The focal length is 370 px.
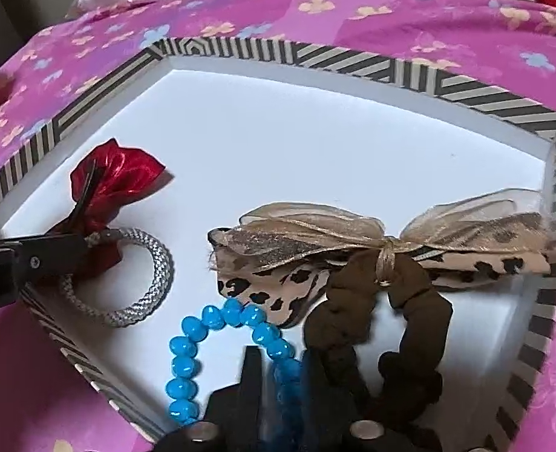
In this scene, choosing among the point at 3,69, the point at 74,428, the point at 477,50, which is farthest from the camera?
the point at 3,69

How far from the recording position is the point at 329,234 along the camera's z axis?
133mm

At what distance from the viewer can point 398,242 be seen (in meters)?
0.13

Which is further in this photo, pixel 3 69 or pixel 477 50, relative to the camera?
pixel 3 69

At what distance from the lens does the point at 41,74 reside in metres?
0.47

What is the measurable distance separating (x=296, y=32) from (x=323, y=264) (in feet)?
0.95

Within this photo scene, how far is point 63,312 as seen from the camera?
173 mm

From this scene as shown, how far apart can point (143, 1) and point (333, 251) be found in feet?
2.43

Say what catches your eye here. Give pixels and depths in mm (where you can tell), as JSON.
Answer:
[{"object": "striped hexagonal box", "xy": [392, 68], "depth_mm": 208}, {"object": "blue bead bracelet", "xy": [187, 355]}, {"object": "silver rope bracelet", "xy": [156, 258]}, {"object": "brown scrunchie", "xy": [417, 313], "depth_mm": 119}, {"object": "red satin bow clip", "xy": [126, 176], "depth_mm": 210}]

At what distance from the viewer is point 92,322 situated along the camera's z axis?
0.17 m

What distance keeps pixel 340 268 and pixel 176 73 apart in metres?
0.27

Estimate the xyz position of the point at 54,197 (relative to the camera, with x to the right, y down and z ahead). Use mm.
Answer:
(-165, -25, 240)

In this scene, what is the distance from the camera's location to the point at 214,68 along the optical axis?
0.30 meters

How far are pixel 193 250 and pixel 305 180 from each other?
70mm

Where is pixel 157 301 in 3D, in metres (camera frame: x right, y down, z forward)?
(-0.056, 0.034, 0.166)

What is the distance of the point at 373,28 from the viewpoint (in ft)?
0.97

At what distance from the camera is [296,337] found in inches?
5.65

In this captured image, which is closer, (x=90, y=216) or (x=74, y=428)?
(x=74, y=428)
